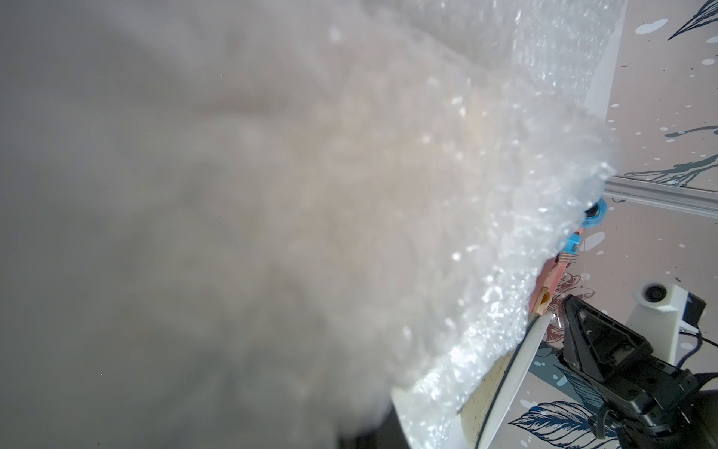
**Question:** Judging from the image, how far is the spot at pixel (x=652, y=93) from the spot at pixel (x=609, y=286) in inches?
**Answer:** roughly 17.1 in

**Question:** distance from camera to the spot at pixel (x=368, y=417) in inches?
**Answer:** roughly 2.5 in

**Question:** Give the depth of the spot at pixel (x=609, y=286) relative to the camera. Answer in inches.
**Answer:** roughly 24.9 in

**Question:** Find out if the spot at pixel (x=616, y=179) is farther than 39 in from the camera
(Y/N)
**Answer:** N

